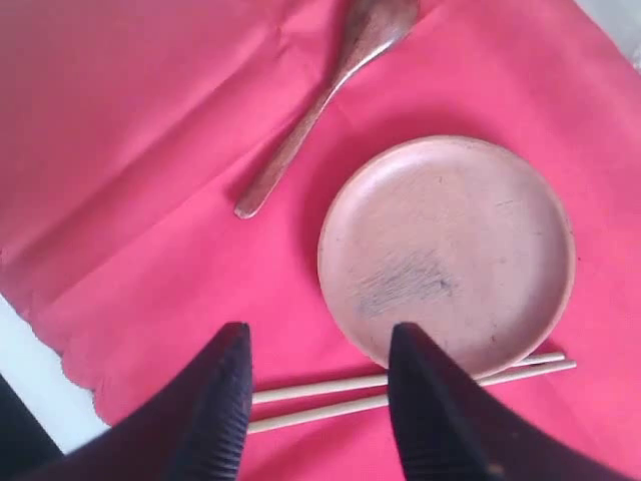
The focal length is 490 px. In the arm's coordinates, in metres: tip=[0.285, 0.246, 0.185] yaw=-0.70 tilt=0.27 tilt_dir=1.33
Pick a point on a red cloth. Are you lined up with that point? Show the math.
Red cloth: at (145, 107)
Going straight down, the gripper lands at: (352, 242)
Offset right in the picture ≈ -0.136 m
Offset up in the picture ≈ 0.081 m
Picture right, in the arm's axes = (cos(yaw), sin(yaw)) = (cos(-0.70), sin(-0.70)) = (0.765, -0.644)
Picture up, in the arm's axes = (-sin(yaw), cos(yaw)) = (0.644, 0.765)
Move = offset right · picture right + offset up · picture up = -0.136 · (0.765, -0.644) + 0.081 · (0.644, 0.765) = (-0.052, 0.150) m
New position = tip + move = (0.285, 0.246) + (-0.052, 0.150) = (0.233, 0.396) m
Distance to move = √((-0.052)² + 0.150²) = 0.159 m
Lined up (within 0.02 m)? 0.159 ≥ 0.02, so no
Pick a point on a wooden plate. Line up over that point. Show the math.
Wooden plate: at (446, 237)
Going straight down, the gripper lands at: (352, 242)
Offset right in the picture ≈ 0.056 m
Offset up in the picture ≈ 0.004 m
Picture right, in the arm's axes = (cos(yaw), sin(yaw)) = (cos(-0.70), sin(-0.70)) = (0.765, -0.644)
Picture up, in the arm's axes = (-sin(yaw), cos(yaw)) = (0.644, 0.765)
Move = offset right · picture right + offset up · picture up = 0.056 · (0.765, -0.644) + 0.004 · (0.644, 0.765) = (0.045, -0.033) m
New position = tip + move = (0.285, 0.246) + (0.045, -0.033) = (0.330, 0.213) m
Distance to move = √(0.045² + (-0.033)²) = 0.056 m
Lined up already (within 0.02 m)? 0.056 ≥ 0.02, so no
